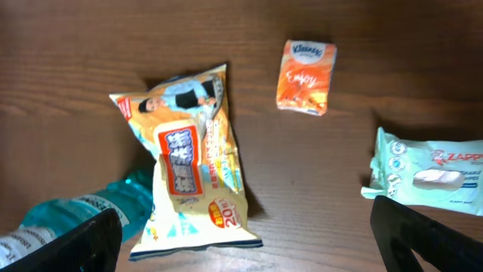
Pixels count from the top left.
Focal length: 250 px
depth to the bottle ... 0.198 metres
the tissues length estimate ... 0.074 metres
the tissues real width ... 0.052 metres
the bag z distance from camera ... 0.263 metres
